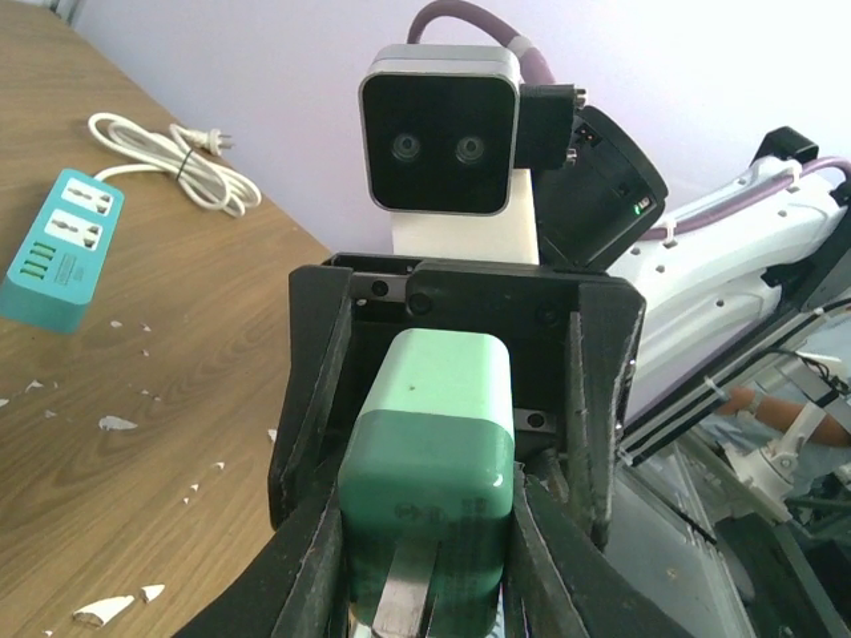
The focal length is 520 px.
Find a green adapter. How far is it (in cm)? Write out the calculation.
Location: (427, 471)
Edge pixels: (338, 475), (512, 489)
Apparent span = sqrt((512 - 338)^2 + (489 - 475)^2) = 175 px
Real span: about 2.6 cm
Distance from the camera = focal length * real span / apparent span = 520 * 2.6 / 175 = 7.7 cm
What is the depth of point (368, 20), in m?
0.638
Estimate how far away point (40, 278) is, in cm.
34.0
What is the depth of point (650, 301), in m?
0.319
